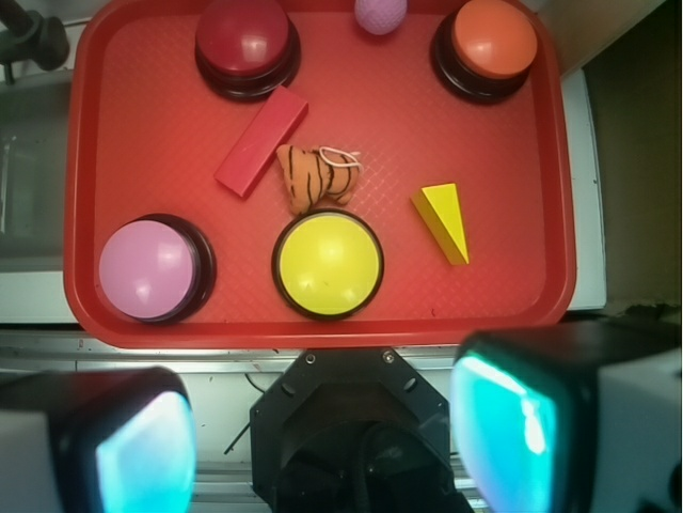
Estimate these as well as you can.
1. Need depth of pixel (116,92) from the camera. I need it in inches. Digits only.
11.1
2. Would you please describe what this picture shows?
A red tray seen from above holds several colourful dome-shaped buttons, a red block, a yellow wedge-shaped block, a purple ball and a small orange item with black stripes, with parts of a robot gripper visible along the bottom.
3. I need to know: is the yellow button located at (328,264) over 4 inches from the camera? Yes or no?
yes
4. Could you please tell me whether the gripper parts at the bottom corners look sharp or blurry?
They look blurry.
